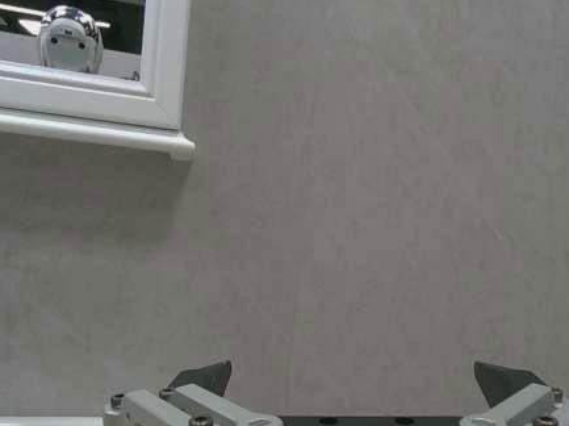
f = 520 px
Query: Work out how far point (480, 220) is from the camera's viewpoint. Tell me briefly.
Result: Point (480, 220) sits about 0.71 m away.
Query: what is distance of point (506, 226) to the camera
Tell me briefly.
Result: That's 0.71 m.
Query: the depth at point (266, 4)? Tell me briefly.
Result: The depth is 0.65 m.
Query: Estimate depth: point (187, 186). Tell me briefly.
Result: Looks like 0.66 m.
